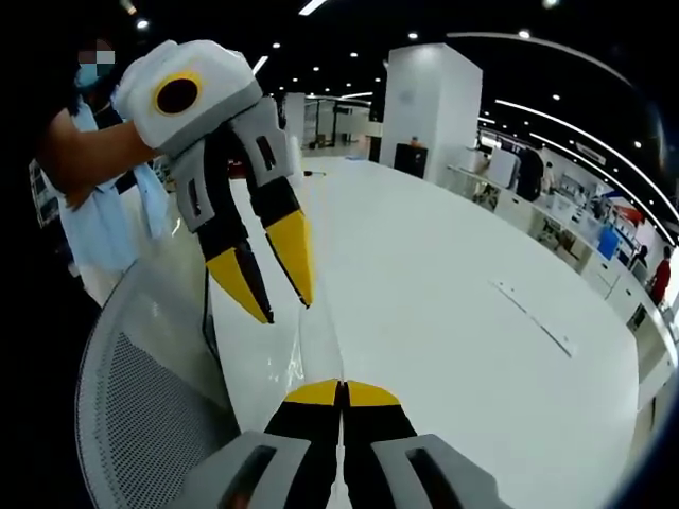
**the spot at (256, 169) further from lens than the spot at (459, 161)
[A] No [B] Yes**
[A] No

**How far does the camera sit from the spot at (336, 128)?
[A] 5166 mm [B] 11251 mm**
[A] 5166 mm

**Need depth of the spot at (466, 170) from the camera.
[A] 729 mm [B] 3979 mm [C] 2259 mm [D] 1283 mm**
[C] 2259 mm

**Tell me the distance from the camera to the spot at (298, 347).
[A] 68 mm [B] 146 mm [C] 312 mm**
[C] 312 mm

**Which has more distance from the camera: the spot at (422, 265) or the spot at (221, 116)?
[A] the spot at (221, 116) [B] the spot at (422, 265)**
[B] the spot at (422, 265)

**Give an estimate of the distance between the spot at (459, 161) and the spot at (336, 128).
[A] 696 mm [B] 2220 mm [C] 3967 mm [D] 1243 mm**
[C] 3967 mm

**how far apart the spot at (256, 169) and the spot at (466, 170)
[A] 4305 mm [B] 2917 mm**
[B] 2917 mm

